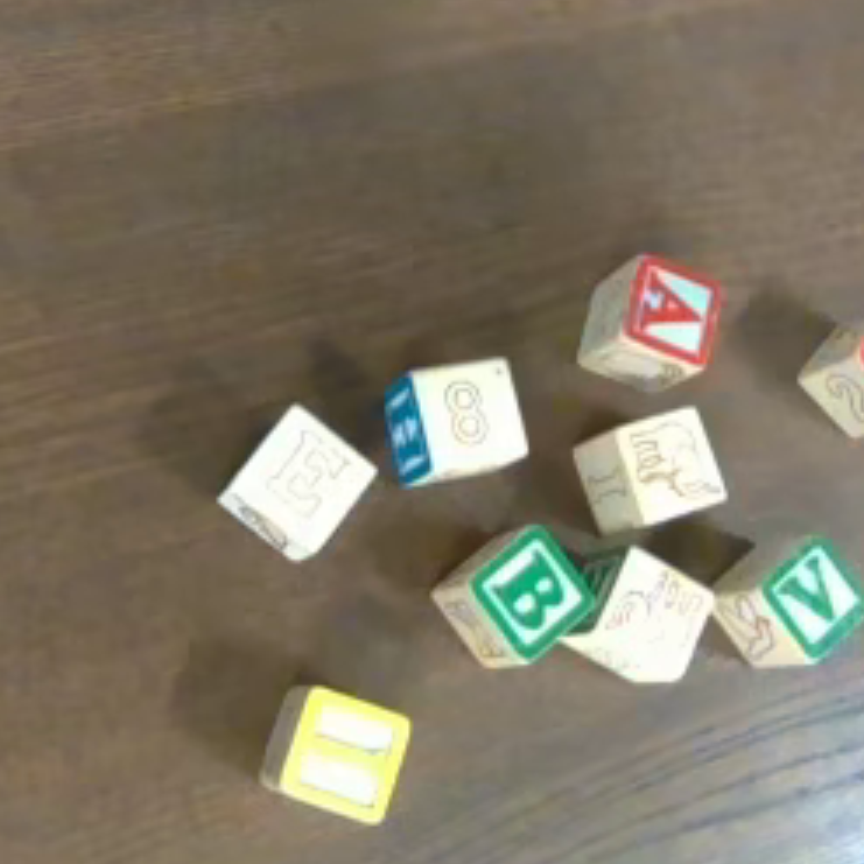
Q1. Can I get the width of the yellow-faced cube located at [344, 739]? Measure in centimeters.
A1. The yellow-faced cube located at [344, 739]: about 3.5 centimeters.

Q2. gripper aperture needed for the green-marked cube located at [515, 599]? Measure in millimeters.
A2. Best guess: 38 millimeters.

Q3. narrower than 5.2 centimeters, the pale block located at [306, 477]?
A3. yes

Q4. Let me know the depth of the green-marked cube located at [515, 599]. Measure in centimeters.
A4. It's 32.5 centimeters away.

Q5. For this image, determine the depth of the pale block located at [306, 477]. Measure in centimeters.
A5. Its depth is about 31.7 centimeters.

